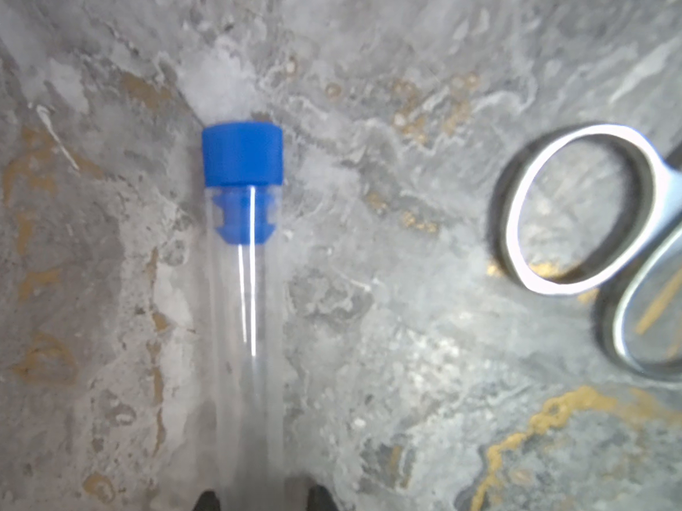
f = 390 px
distance from camera to point (x=237, y=64) (millimeters)? Reply in plain English.
The distance from the camera to point (x=237, y=64) is 81 millimetres.
Measure the straight-line distance from point (x=589, y=468) to point (x=564, y=79). (Unit: millimeters) Reply in plain English.
Point (x=589, y=468) and point (x=564, y=79) sit about 78 millimetres from each other.
What depth would a depth sensor at the camera report for point (x=589, y=468) (millimeters)? Reply in plain English.
The camera is separated from point (x=589, y=468) by 98 millimetres.
